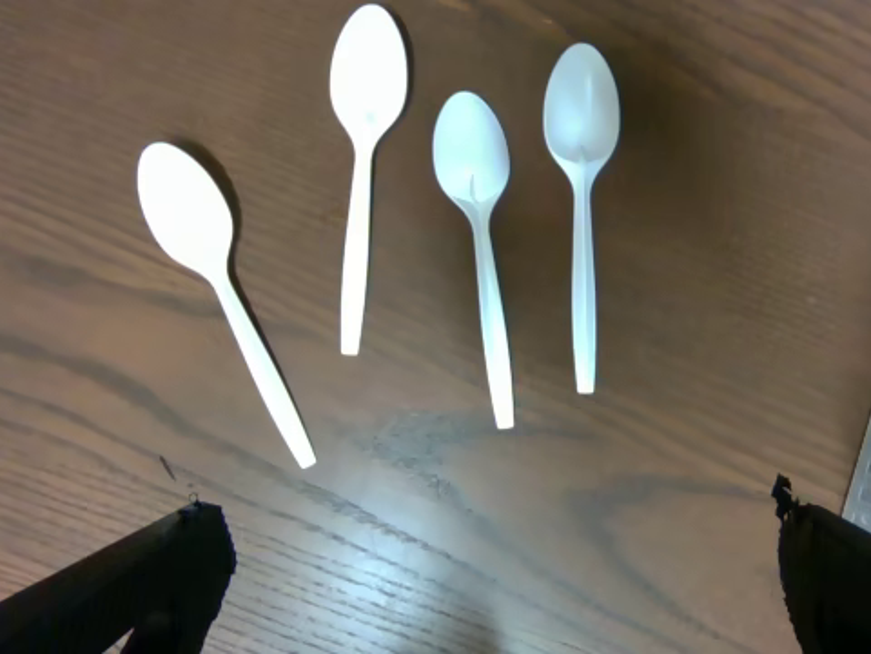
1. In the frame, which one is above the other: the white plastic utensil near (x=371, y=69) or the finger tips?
The white plastic utensil near (x=371, y=69).
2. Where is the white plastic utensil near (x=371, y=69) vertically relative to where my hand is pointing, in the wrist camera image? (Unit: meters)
Up by 0.059 m.
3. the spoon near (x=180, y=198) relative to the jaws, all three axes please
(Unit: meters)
Left by 0.152 m / up by 0.004 m / forward by 0.207 m.
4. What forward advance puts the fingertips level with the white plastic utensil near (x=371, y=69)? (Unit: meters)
0.243 m.
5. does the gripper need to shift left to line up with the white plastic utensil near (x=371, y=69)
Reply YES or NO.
YES.
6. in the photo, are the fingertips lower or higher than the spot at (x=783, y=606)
Higher.
